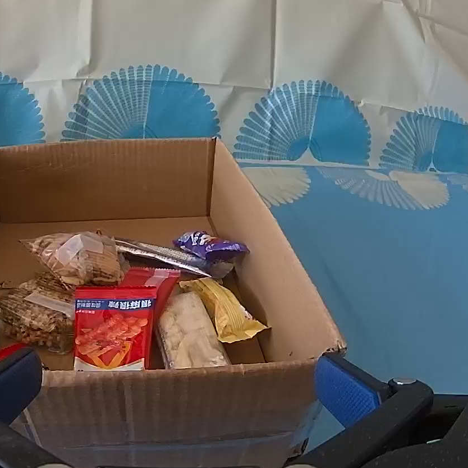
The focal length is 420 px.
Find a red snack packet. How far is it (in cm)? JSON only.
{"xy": [113, 318], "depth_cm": 30.8}
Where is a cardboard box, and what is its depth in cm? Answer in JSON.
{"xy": [153, 191], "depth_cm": 49.2}
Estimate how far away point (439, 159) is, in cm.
75.0
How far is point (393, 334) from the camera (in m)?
0.377
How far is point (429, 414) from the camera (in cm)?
7.6
